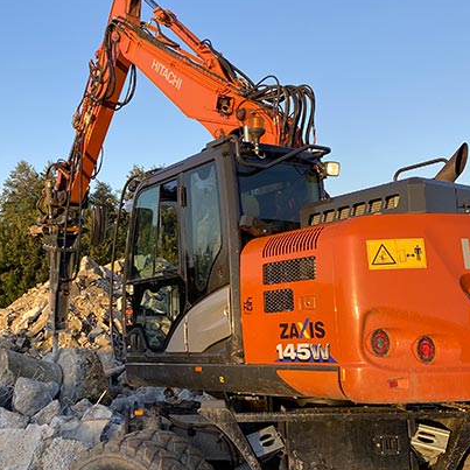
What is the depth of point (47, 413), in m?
7.98
